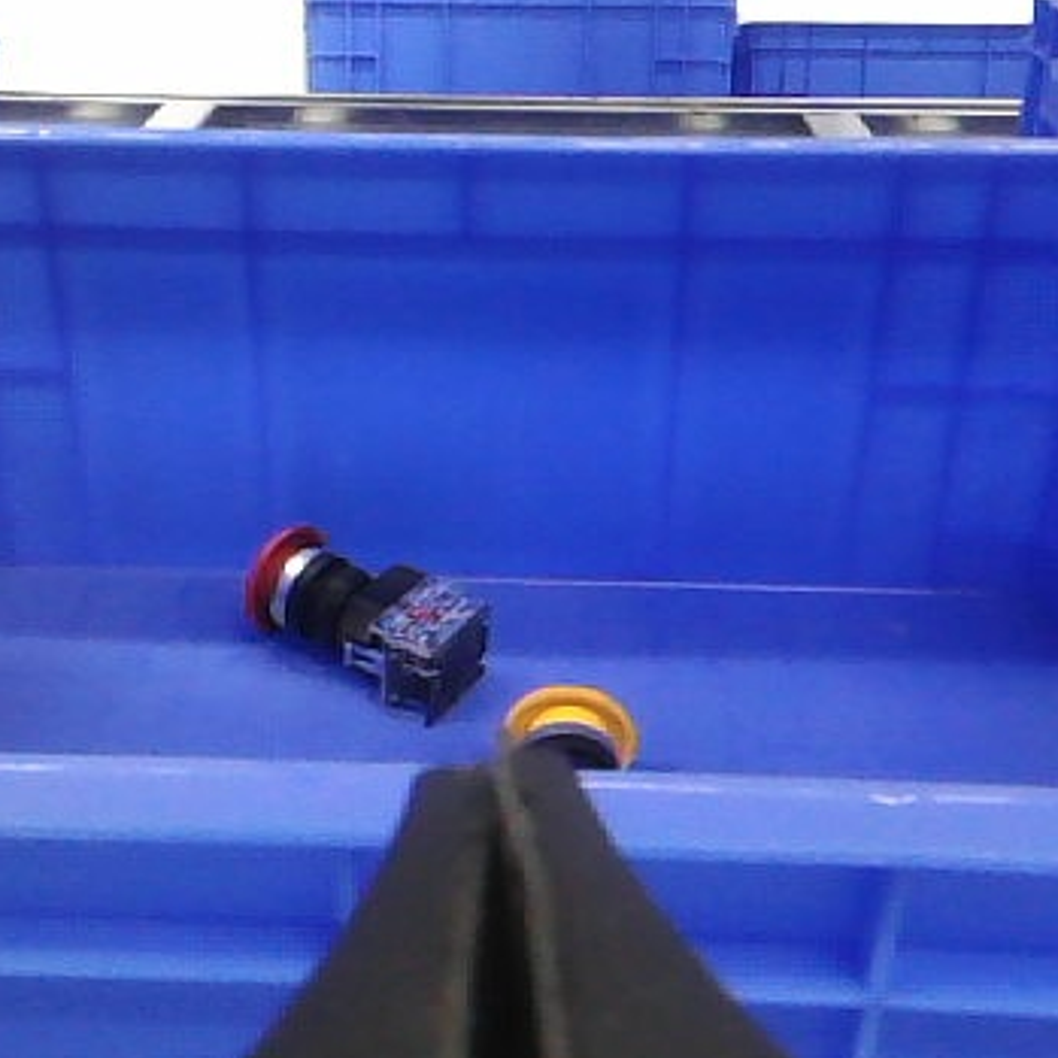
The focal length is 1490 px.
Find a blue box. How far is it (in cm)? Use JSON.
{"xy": [580, 34], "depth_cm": 146.5}
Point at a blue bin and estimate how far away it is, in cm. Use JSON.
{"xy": [971, 489], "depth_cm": 50.5}
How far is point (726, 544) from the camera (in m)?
0.52
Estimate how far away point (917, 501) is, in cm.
50.8
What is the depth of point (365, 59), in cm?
148.7
